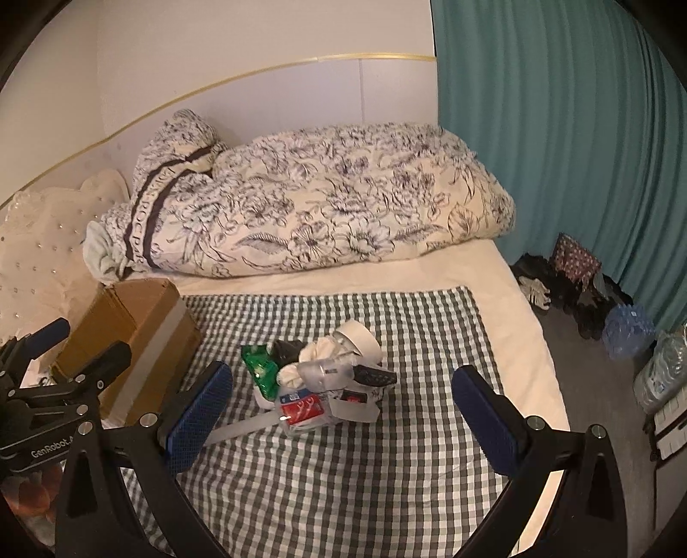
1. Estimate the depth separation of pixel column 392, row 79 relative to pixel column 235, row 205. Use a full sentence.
The distance from the camera to pixel column 392, row 79 minus the distance to pixel column 235, row 205 comes out to 27.6cm.
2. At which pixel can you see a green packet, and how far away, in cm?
column 260, row 365, 33.6cm
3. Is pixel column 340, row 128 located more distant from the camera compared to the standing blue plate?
I can't spot any standing blue plate.
